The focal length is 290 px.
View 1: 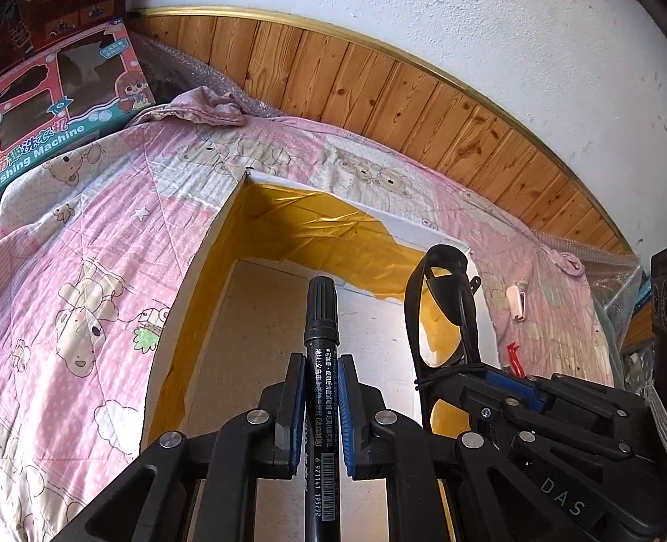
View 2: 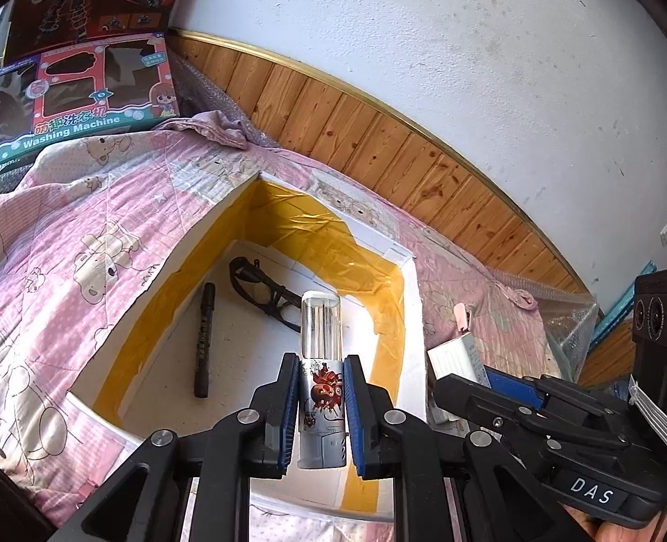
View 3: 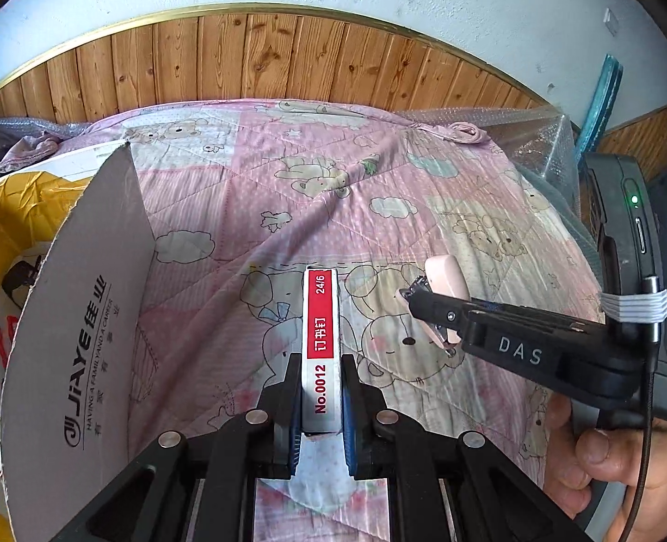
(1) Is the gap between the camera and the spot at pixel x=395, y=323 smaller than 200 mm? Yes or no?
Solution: no
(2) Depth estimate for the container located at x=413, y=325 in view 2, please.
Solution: ~274 mm
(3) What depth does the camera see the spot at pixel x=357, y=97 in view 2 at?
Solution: ~573 mm
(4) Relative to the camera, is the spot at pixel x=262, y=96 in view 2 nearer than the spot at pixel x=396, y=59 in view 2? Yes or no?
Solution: no
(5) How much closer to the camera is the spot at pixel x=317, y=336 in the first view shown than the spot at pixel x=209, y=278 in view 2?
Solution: 198 mm
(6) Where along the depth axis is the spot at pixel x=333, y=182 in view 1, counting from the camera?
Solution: ~455 mm
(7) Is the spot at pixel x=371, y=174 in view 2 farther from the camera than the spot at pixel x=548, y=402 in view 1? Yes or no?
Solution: yes
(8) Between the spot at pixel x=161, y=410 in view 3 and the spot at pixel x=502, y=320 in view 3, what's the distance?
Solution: ~218 mm
